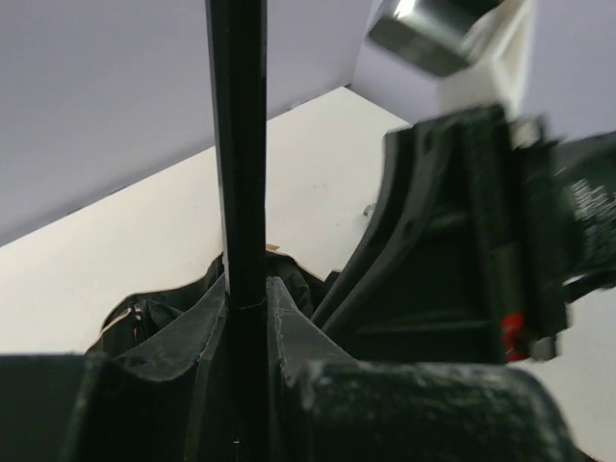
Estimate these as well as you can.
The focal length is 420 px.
depth order pixel (187, 62) vs the shaft at pixel (238, 144) - farther: Pixel (187, 62)
closest to lens, pixel (385, 27) or pixel (367, 239): Pixel (385, 27)
estimated 3D distance, the shaft at pixel (238, 144) to pixel (385, 27): 0.122m
extra depth of pixel (159, 251) over pixel (51, 395): 0.476m
lens-to-pixel (125, 247) distance: 0.501m
camera depth of pixel (592, 302): 0.567m
distance from pixel (51, 395) to pixel (187, 62): 0.581m
